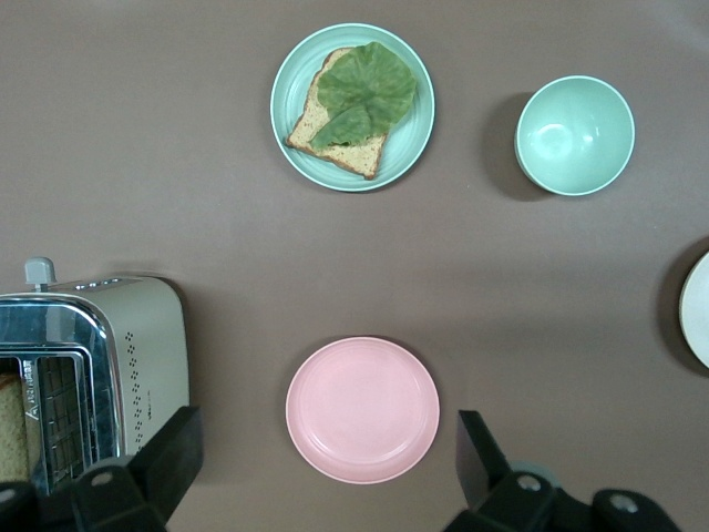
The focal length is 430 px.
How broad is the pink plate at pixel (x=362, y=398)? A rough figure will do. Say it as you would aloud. Twenty centimetres
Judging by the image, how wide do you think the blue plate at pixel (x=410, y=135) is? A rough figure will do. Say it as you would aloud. Twenty centimetres
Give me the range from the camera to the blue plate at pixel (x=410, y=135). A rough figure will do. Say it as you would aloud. Fifty-three centimetres
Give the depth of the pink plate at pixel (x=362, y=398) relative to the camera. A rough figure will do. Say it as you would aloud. Fifty-seven centimetres
